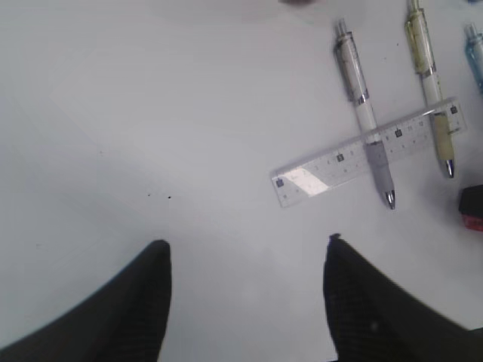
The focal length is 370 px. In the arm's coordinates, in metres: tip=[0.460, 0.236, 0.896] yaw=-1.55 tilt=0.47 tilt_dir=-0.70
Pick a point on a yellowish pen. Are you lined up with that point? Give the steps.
Yellowish pen: pixel (432, 84)
Going straight down, the gripper lands at: (183, 212)
Error right in the image ~ 0.194 m
Error up in the image ~ 0.096 m
Image right, in the arm's axes = (cos(yaw), sin(yaw)) = (cos(-1.55), sin(-1.55)) = (0.021, -1.000)
Image up, in the arm's axes = (-sin(yaw), cos(yaw)) = (1.000, 0.021)
Move = error right * image right + error up * image up = 0.194 * (0.021, -1.000) + 0.096 * (1.000, 0.021) = (0.100, -0.192) m
Goal = tip + move = (0.460, 0.236) + (0.100, -0.192) = (0.560, 0.044) m
Distance to move = sqrt(0.100**2 + (-0.192)**2) = 0.216 m
Lined up (within 0.02 m)? 0.216 >= 0.02, so no
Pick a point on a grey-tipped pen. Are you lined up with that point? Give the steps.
Grey-tipped pen: pixel (364, 113)
Going straight down, the gripper lands at: (183, 212)
Error right in the image ~ 0.133 m
Error up in the image ~ 0.070 m
Image right, in the arm's axes = (cos(yaw), sin(yaw)) = (cos(-1.55), sin(-1.55)) = (0.021, -1.000)
Image up, in the arm's axes = (-sin(yaw), cos(yaw)) = (1.000, 0.021)
Move = error right * image right + error up * image up = 0.133 * (0.021, -1.000) + 0.070 * (1.000, 0.021) = (0.073, -0.132) m
Goal = tip + move = (0.460, 0.236) + (0.073, -0.132) = (0.533, 0.104) m
Distance to move = sqrt(0.073**2 + (-0.132)**2) = 0.151 m
Lined up (within 0.02 m)? 0.151 >= 0.02, so no
